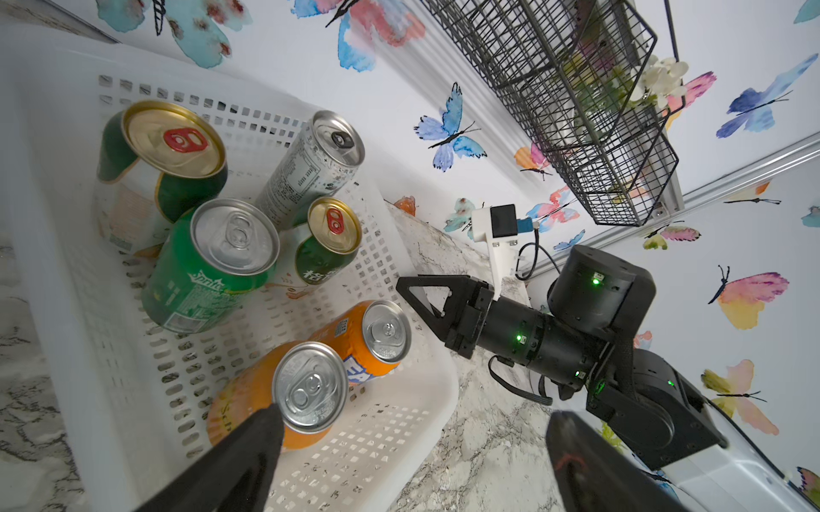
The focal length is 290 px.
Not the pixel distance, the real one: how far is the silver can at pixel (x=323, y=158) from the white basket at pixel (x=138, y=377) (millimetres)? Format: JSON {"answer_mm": 209}
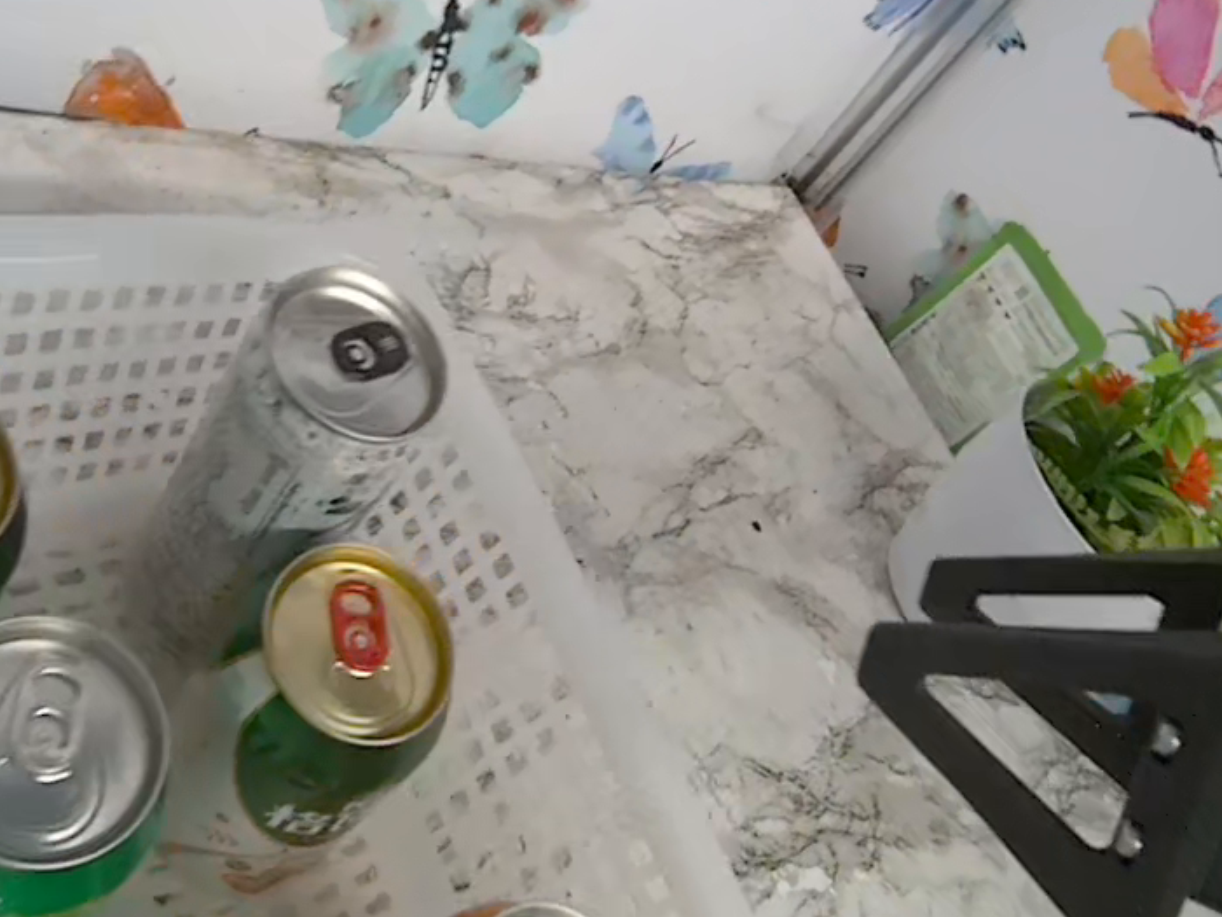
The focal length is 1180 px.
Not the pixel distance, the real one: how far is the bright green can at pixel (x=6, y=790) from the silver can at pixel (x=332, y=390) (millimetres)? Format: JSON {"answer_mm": 118}
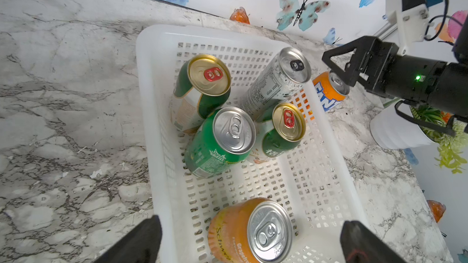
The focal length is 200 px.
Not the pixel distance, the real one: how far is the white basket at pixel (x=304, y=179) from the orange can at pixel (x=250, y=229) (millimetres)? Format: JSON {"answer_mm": 183}
